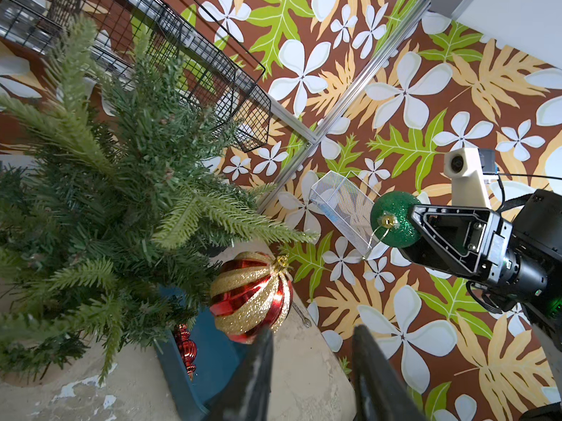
Imagine a barrier running down the right edge of the frame. Which would be nearer to it sideways, the red-and-gold ball at [251, 291] or the green glitter ball at [392, 226]?
The green glitter ball
Pulling a string tight with the green glitter ball at [392, 226] as the anchor and the red-and-gold ball at [251, 291] as the far end, which way does it stretch in the image, left or right?
Left
